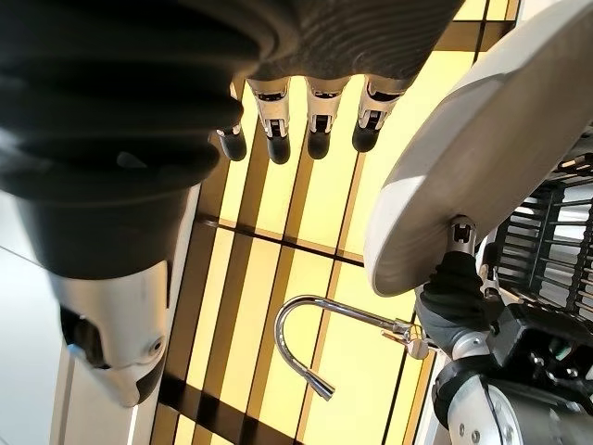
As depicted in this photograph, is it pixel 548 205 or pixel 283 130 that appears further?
pixel 548 205

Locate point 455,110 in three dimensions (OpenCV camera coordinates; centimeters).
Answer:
(9.0, -6.5, 15.1)

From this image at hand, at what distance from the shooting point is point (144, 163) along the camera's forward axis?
2.22 inches

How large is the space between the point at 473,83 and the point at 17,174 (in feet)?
0.61

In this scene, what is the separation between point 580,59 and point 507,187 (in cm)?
11.4

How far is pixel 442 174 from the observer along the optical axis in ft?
0.74

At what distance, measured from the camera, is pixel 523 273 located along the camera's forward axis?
51.6cm

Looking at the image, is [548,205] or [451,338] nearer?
[451,338]

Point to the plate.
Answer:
(482, 158)

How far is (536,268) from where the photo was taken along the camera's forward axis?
1.642ft

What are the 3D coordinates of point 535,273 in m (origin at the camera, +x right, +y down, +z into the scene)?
(0.431, 0.062, 0.498)

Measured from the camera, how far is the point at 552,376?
160 millimetres

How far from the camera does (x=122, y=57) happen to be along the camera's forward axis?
0.04 m

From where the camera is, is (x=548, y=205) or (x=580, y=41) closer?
(x=580, y=41)

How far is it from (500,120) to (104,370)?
10.47 inches

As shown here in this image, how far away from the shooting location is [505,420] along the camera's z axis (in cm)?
14.3

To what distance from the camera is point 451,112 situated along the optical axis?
0.502ft

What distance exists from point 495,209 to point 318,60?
0.889 ft
